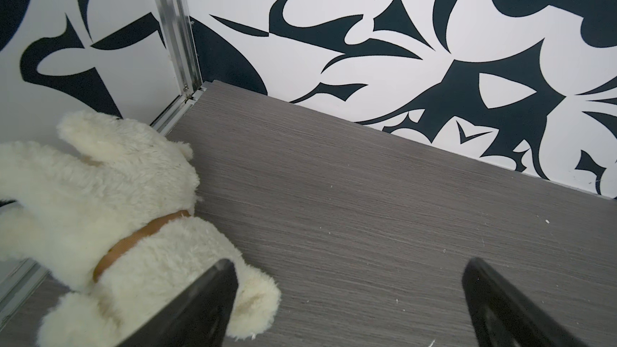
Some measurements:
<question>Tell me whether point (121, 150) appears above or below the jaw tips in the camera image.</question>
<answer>above</answer>
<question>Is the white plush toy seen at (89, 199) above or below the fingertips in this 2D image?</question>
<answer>above</answer>
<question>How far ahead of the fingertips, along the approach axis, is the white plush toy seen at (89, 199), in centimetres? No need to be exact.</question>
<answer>roughly 10cm</answer>
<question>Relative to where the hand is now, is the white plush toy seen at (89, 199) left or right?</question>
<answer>left</answer>
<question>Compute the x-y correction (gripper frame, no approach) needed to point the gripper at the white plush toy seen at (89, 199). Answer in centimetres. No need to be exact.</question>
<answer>left by 22cm / down by 5cm</answer>
